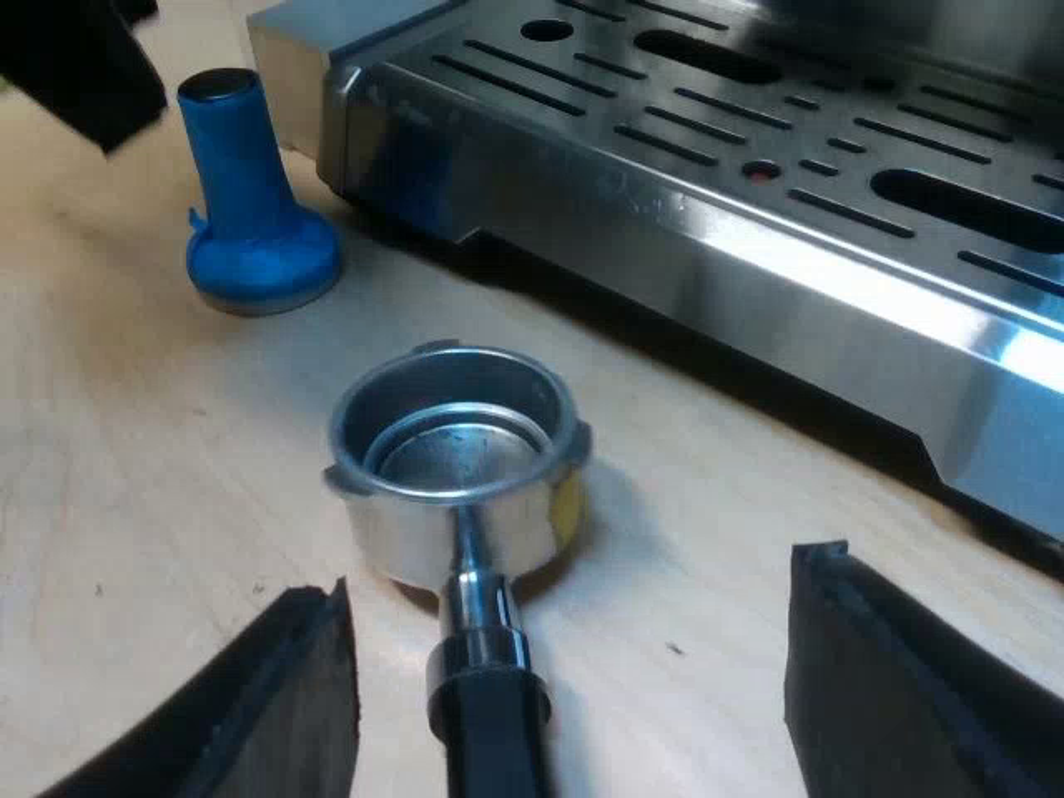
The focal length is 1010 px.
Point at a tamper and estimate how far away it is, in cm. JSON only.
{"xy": [250, 192], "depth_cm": 31.7}
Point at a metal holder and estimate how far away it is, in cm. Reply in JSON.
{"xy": [453, 458], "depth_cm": 26.7}
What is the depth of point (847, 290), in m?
0.254
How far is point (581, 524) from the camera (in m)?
0.270
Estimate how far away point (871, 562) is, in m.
0.257
